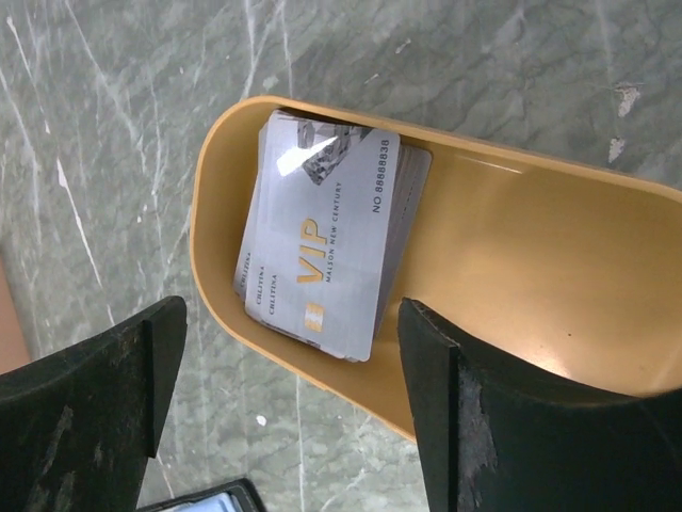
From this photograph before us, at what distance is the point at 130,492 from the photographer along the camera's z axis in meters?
0.105

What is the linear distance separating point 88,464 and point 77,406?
1.3 centimetres

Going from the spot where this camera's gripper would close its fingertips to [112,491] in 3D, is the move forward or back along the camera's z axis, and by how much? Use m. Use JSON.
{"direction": "back", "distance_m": 0.054}

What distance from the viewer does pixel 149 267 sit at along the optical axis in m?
0.290

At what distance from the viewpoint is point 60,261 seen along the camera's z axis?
347 millimetres

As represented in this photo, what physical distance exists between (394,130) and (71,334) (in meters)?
0.334

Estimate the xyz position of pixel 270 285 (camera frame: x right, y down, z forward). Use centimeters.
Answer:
(-3.0, 1.2, 19.5)

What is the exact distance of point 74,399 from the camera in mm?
79

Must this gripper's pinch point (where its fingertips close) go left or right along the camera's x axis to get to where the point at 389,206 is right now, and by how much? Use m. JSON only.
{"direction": "right", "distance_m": 0.033}

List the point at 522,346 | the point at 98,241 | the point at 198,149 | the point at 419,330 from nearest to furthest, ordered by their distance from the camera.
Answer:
the point at 419,330 → the point at 522,346 → the point at 198,149 → the point at 98,241

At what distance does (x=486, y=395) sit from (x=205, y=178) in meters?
0.149

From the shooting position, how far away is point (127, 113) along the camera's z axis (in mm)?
272

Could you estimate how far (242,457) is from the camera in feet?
0.910

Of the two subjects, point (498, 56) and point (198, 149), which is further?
point (198, 149)

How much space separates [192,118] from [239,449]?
196 millimetres

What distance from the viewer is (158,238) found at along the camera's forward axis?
0.279 metres

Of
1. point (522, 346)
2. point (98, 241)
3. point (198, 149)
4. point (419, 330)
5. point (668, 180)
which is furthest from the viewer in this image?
point (98, 241)

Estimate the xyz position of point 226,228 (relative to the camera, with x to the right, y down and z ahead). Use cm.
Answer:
(-5.3, -1.2, 20.9)

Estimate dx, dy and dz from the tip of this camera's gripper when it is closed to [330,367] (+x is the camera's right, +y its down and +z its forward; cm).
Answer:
(1.2, 2.7, 3.7)

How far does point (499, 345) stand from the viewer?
18.0 cm

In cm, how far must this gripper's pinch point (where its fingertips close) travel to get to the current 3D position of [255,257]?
5.6

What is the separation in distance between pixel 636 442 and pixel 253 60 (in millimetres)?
216

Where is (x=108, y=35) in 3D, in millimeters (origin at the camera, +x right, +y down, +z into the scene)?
(-141, -133, 268)

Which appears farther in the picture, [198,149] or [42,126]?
[42,126]

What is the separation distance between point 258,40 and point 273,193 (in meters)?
0.083

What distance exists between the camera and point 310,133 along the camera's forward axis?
0.558ft

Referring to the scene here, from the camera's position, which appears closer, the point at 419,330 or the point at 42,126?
the point at 419,330
